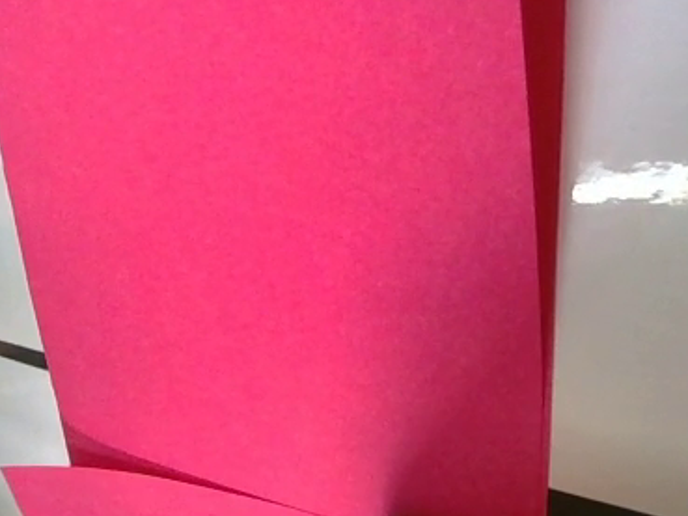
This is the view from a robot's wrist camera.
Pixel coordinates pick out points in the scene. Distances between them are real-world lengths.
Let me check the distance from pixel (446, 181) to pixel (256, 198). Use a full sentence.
distance from pixel (446, 181) to pixel (256, 198) is roughly 0.028 metres
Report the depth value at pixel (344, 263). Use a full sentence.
The depth of pixel (344, 263) is 0.085 metres.
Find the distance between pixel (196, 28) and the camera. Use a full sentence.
The estimated depth of pixel (196, 28) from the camera is 0.093 metres.
